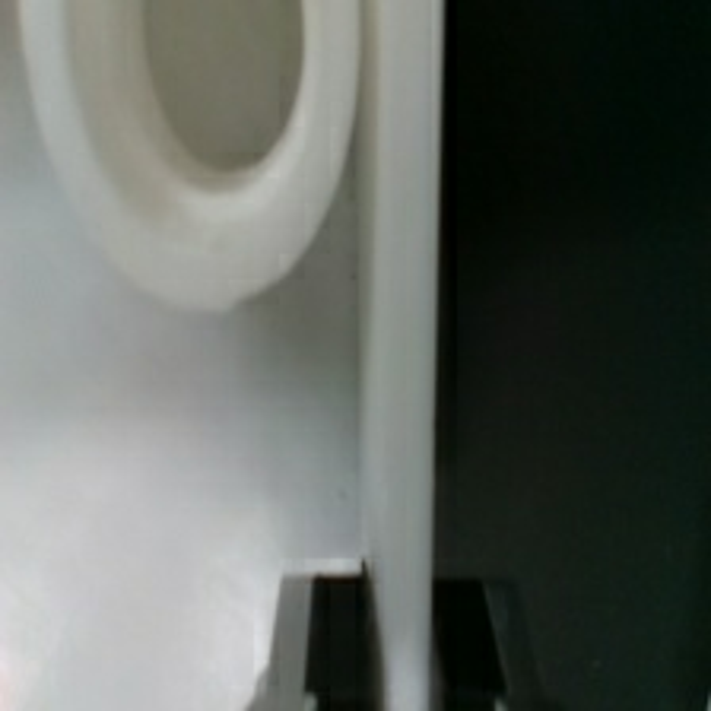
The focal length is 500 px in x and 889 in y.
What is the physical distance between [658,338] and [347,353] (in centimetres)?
6.2

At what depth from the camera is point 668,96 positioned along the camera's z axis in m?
0.091

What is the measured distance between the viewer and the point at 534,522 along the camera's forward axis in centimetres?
10.4

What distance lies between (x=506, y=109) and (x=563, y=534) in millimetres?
52

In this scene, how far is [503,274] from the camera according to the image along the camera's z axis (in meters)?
0.093

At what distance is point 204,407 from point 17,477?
4.0 cm

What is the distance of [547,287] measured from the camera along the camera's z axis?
0.094m

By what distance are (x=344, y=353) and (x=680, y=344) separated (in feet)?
0.223

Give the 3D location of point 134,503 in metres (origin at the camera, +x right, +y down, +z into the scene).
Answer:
(-0.048, 0.018, 0.108)

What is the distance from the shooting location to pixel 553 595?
10.8 cm

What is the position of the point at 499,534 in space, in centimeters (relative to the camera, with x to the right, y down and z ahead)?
(2.9, 2.1, 10.4)

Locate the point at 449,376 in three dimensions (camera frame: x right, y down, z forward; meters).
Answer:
(0.017, 0.003, 0.095)

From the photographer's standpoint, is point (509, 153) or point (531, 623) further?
point (531, 623)

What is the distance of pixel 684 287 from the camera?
99 millimetres

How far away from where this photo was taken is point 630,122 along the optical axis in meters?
0.091

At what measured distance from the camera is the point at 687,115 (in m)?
0.093

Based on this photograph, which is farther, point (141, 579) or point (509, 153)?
point (141, 579)

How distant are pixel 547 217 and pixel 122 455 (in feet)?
0.293

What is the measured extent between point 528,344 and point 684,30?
4.1 cm

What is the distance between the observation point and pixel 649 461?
106 mm
